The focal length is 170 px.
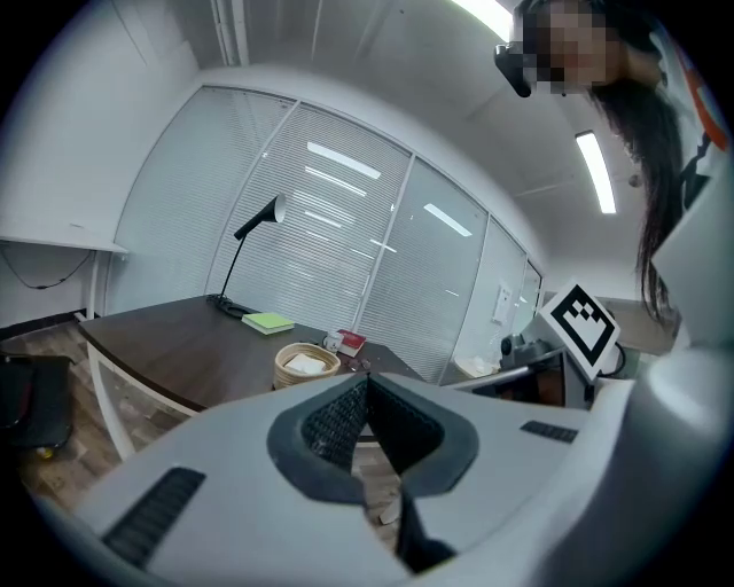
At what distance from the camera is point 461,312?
1.614 meters

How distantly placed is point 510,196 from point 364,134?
219.4cm

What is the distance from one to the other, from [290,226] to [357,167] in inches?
26.94

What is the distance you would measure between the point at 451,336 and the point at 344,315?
3.615 feet

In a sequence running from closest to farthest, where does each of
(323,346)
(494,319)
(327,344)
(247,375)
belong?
(247,375) < (327,344) < (323,346) < (494,319)

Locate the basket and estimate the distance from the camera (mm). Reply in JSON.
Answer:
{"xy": [306, 365], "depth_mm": 430}

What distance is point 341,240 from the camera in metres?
1.175

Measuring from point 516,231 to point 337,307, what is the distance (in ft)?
8.624

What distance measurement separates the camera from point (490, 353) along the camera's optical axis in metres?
1.889

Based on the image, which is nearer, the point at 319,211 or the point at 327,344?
the point at 327,344

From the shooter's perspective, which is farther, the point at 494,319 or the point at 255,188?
the point at 494,319

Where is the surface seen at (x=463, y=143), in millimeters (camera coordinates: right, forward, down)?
(1150, 1520, -1748)

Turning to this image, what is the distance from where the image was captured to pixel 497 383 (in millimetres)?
92

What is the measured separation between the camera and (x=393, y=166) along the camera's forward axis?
4.149 feet

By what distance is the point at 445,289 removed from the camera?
151.4cm

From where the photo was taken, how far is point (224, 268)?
930 mm

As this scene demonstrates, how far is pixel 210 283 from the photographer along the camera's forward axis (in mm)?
903

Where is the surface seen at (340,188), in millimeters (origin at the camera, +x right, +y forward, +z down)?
(-193, 1142, -745)
